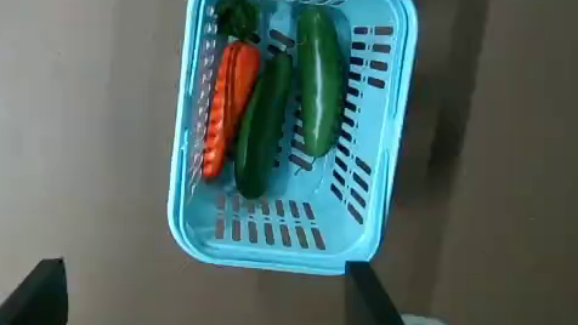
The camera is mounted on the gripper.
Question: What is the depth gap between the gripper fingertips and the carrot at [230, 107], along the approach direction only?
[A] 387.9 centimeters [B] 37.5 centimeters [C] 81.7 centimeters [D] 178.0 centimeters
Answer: B

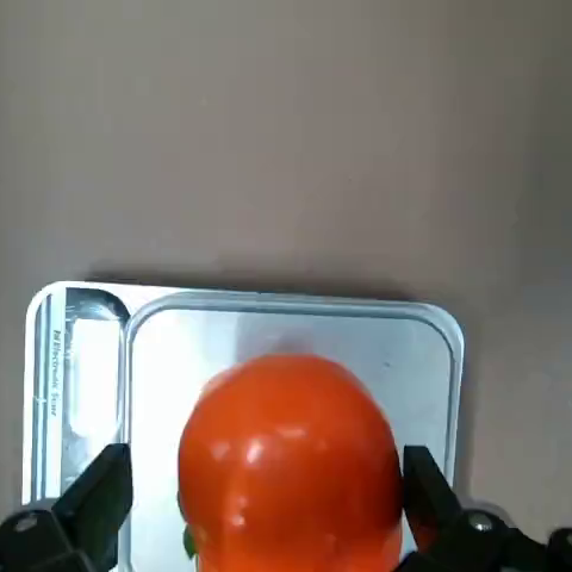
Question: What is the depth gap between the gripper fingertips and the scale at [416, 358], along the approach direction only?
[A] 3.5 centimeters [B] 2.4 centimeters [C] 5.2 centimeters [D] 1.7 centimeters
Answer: C

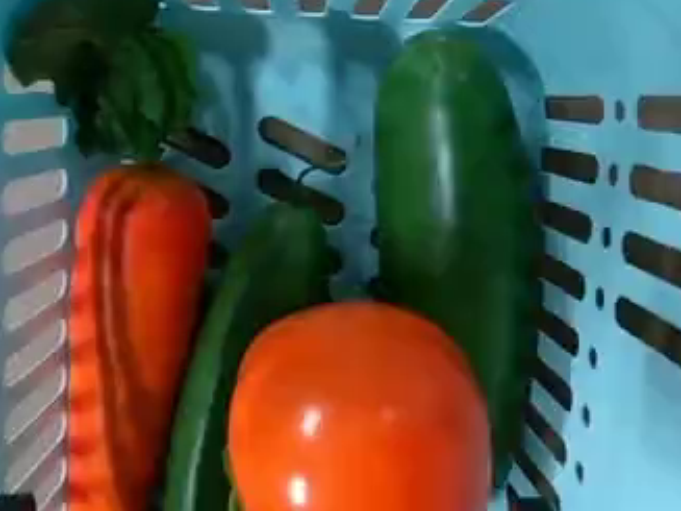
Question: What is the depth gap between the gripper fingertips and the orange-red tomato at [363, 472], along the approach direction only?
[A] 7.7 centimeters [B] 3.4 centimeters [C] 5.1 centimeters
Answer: B

